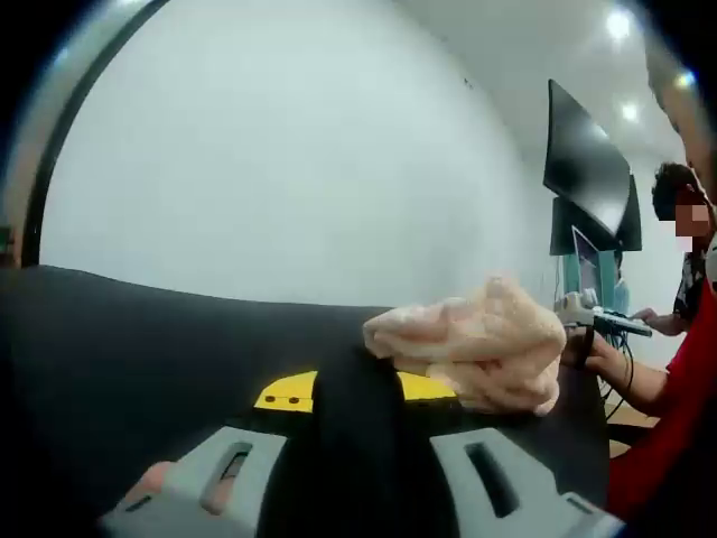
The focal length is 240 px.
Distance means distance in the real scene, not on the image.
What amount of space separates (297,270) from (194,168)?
1.283 ft

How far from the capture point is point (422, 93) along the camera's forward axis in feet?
2.888

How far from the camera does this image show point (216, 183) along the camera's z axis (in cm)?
46.4

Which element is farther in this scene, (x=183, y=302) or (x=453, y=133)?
(x=453, y=133)

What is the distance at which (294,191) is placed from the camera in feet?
1.952

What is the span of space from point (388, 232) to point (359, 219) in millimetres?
131

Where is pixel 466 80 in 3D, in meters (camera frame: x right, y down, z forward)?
(0.734, -1.358, 1.163)

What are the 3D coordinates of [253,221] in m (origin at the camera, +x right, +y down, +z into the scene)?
(-0.275, -0.123, 0.540)

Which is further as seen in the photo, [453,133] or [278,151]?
[453,133]

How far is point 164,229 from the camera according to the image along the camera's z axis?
395 millimetres

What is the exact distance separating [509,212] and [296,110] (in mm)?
1694

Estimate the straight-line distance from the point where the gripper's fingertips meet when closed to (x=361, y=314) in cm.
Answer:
51.2

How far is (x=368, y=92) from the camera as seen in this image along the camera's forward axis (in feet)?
2.296

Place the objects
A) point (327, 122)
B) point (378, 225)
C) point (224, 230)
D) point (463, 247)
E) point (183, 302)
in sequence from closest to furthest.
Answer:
point (183, 302), point (224, 230), point (327, 122), point (378, 225), point (463, 247)

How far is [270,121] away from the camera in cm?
51.8

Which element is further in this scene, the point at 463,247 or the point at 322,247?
the point at 463,247

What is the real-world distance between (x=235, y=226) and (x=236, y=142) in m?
0.220

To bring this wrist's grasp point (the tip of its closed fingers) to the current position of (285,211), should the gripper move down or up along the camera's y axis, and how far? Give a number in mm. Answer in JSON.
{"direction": "up", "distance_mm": 206}

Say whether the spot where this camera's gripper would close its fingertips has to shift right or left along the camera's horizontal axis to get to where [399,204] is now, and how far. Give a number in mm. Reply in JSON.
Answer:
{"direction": "right", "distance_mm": 132}

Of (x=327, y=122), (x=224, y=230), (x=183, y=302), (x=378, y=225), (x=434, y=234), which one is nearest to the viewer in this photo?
(x=183, y=302)

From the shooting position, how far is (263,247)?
22.25 inches

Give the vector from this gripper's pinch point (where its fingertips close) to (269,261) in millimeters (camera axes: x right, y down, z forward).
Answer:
(-241, -73, 455)

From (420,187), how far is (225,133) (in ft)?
2.398

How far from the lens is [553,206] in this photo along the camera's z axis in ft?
3.293

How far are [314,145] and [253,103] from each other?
22.5 cm

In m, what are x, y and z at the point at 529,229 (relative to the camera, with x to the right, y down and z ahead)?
(1.662, -0.414, 1.937)

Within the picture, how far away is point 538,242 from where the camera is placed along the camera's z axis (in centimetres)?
182.7
